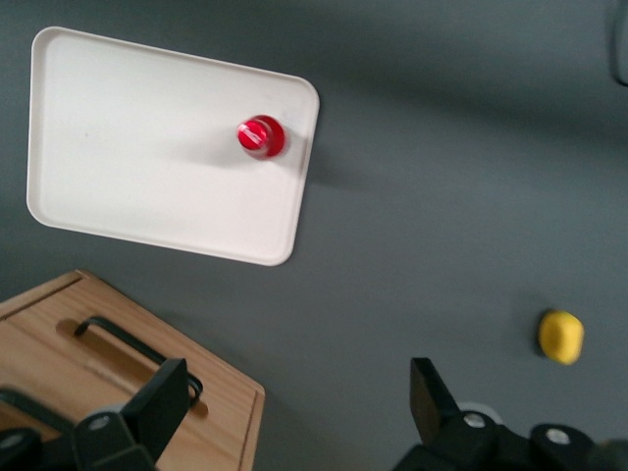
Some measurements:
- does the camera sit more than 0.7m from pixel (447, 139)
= No.
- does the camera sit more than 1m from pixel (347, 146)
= No.
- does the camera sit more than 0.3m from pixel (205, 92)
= Yes.
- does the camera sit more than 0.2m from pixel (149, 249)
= Yes.
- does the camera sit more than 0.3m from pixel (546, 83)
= Yes.
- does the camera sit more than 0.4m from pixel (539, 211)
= Yes.
